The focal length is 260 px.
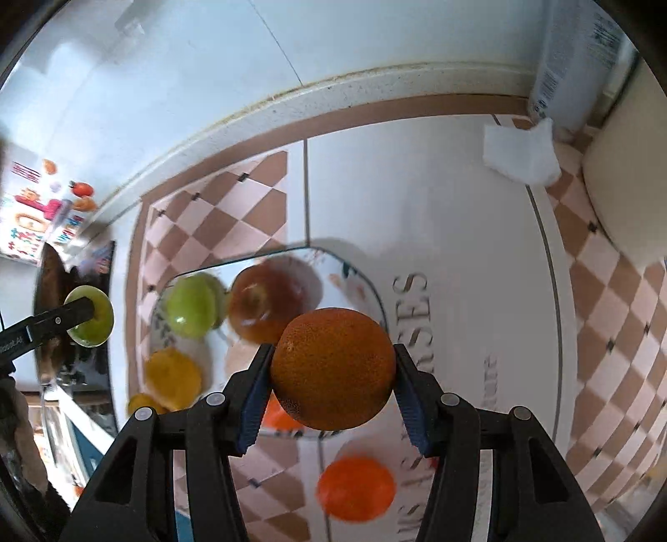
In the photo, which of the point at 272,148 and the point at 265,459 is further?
the point at 272,148

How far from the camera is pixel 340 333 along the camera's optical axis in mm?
94

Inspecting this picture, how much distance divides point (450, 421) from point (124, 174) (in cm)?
51.0

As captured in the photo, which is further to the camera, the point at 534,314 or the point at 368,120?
the point at 368,120

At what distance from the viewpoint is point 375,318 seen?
0.609ft

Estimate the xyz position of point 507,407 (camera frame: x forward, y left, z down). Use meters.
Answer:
(0.161, -0.149, 0.105)

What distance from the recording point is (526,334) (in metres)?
0.168

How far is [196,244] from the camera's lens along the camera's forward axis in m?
0.289

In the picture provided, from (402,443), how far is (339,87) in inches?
14.20

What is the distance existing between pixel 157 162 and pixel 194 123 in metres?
0.105

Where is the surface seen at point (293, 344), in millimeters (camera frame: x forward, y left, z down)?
(95, 14, 23)

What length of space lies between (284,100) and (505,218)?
26.4 centimetres

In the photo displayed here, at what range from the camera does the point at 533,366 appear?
160 millimetres

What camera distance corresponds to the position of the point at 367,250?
8.75 inches

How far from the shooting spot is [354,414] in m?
0.087

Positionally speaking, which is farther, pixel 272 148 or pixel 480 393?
pixel 272 148

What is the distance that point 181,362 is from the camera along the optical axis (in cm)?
21.3

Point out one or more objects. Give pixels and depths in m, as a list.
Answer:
- plate (367, 288): 0.188 m
- white tissue (521, 154): 0.178 m
